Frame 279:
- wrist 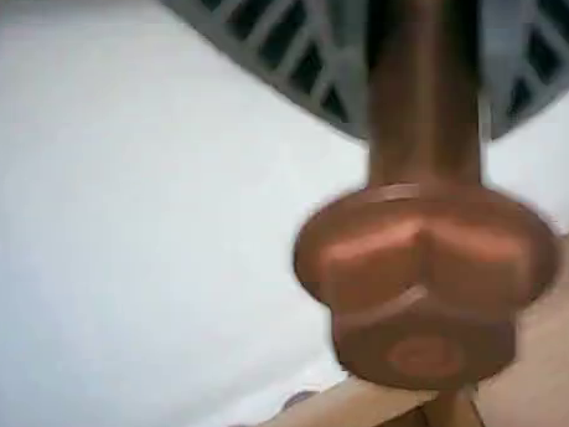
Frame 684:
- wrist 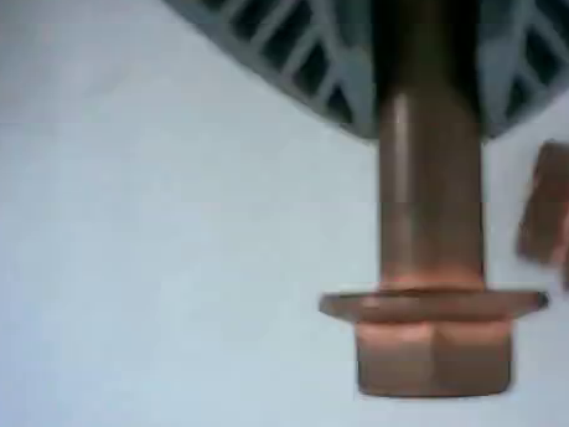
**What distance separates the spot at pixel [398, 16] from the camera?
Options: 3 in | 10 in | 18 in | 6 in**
3 in

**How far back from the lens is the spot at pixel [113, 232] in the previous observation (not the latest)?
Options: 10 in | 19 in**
10 in

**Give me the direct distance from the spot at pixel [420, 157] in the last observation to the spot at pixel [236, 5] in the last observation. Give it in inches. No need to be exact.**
1 in

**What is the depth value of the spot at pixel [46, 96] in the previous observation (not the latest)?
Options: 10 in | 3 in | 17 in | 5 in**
10 in

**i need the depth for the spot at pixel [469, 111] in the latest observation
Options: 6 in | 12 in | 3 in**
3 in

